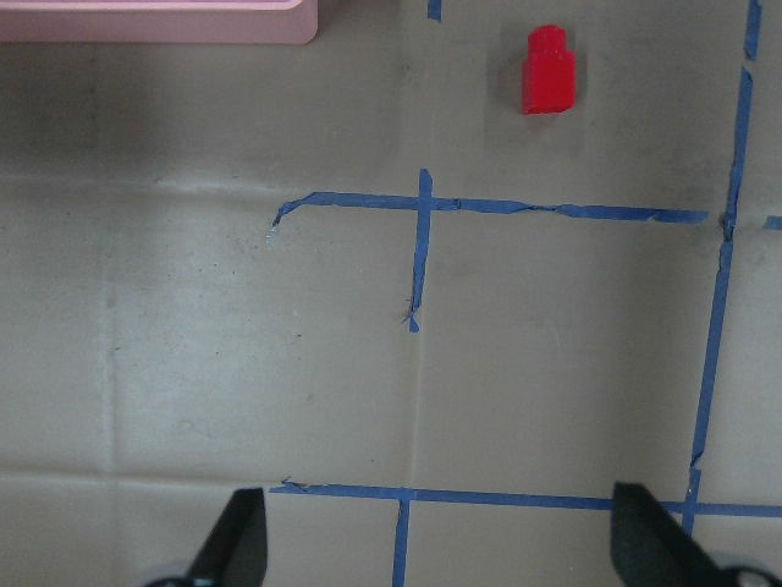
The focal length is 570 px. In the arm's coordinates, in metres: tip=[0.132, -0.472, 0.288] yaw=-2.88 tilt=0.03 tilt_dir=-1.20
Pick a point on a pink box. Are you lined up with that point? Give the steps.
Pink box: at (53, 21)
Going straight down, the gripper lands at: (411, 336)
Gap right in the picture ≈ -0.227 m
Gap up in the picture ≈ 0.223 m
Picture right, in the arm's axes = (cos(yaw), sin(yaw)) = (cos(-2.88), sin(-2.88)) = (-0.966, -0.259)
Picture up, in the arm's axes = (-sin(yaw), cos(yaw)) = (0.259, -0.966)
Move = gap right × picture right + gap up × picture up = -0.227 × (-0.966, -0.259) + 0.223 × (0.259, -0.966) = (0.277, -0.157) m
Target = tip + move = (0.132, -0.472) + (0.277, -0.157) = (0.409, -0.629) m
Distance to move = √(0.277² + (-0.157)²) = 0.318 m
Lined up (within 0.02 m)? 0.318 ≥ 0.02, so no
